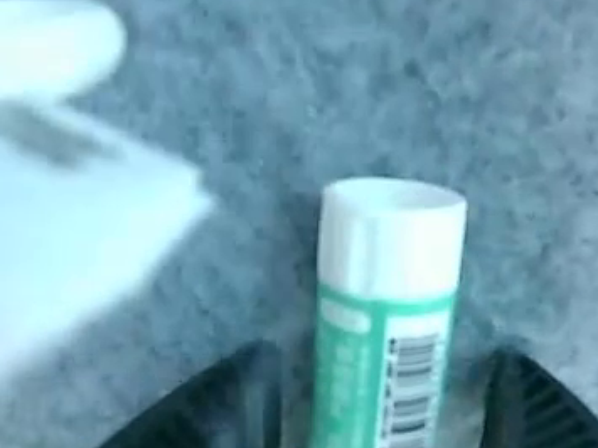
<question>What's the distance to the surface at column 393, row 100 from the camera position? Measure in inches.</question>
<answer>4.3 in</answer>
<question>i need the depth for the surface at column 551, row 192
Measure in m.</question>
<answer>0.111 m</answer>
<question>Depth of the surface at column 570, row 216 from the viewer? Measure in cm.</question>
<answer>11.2 cm</answer>
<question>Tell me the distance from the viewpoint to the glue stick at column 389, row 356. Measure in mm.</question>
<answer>102 mm</answer>
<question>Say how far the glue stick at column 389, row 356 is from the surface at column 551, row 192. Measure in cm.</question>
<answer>3.5 cm</answer>
